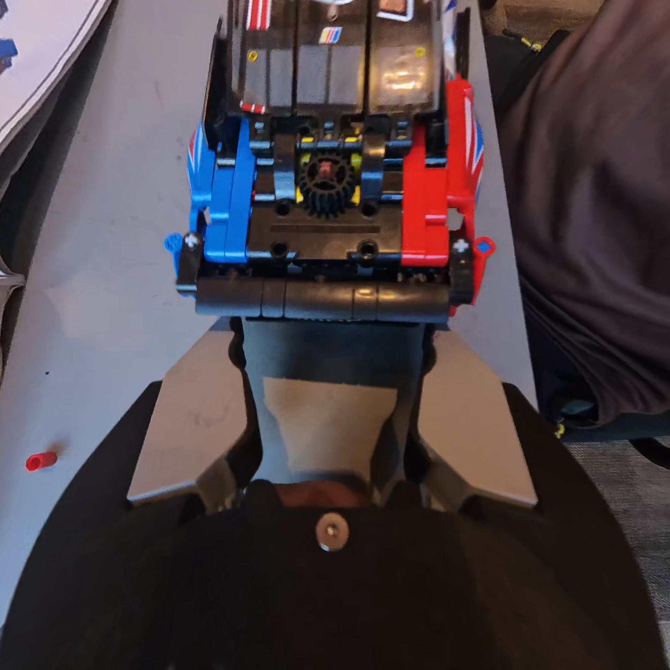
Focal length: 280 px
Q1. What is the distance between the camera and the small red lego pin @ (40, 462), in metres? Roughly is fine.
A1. Around 0.14 metres.

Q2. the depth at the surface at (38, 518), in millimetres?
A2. Its depth is about 136 millimetres.

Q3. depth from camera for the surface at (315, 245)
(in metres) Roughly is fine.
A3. It's about 0.09 metres away.

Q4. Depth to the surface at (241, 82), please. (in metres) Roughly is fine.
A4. Around 0.09 metres.

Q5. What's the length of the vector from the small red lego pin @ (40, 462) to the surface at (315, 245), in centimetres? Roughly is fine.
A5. Estimated: 17 centimetres.

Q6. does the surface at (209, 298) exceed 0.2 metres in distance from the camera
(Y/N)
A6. N.

